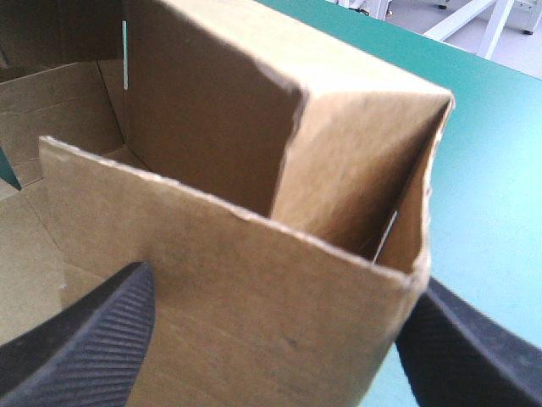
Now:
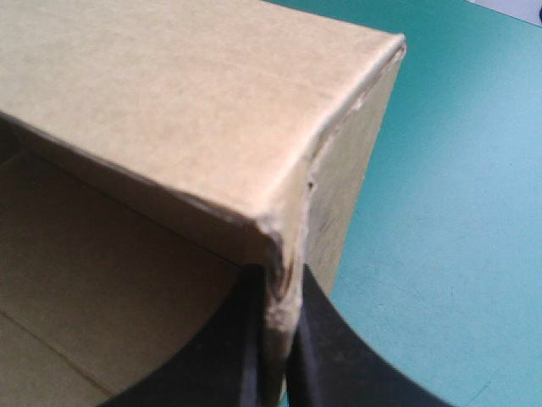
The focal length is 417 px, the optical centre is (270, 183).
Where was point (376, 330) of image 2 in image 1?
hidden
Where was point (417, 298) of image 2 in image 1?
hidden
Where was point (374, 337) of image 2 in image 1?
hidden
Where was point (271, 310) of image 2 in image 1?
moved
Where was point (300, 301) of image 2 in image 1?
moved
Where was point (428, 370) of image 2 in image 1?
hidden
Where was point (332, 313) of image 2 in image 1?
on the gripper
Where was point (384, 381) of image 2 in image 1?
on the gripper
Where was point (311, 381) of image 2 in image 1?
on the gripper
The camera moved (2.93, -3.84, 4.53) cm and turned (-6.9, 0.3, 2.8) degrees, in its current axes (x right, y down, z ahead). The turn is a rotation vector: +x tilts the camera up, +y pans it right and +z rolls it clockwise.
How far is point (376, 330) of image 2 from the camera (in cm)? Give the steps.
In image 1: hidden, so can't triangulate
Depth ≈ 25.7 cm
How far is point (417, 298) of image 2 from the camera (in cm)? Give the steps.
In image 1: hidden, so can't triangulate
Depth ≈ 27.0 cm
